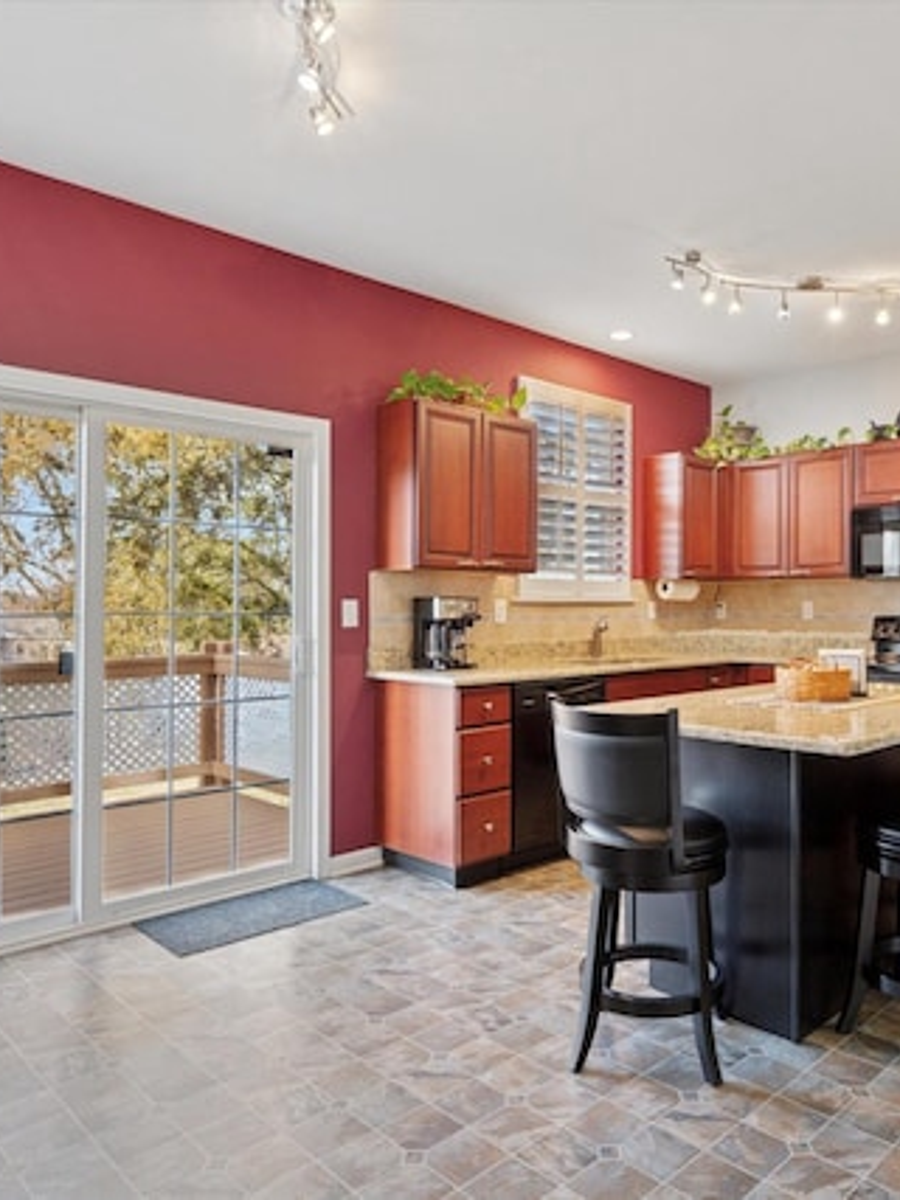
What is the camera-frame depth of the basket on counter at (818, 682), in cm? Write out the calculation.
Edges: (775, 682), (852, 682)
True size parallel to the image plane ≈ 27.4 cm
Size in pixels = 852 - 775 = 77 px
Focal length ≈ 920 px
Distance from the camera = focal length × true size / size in pixels = 920 × 27.4 / 77 = 327.4 cm
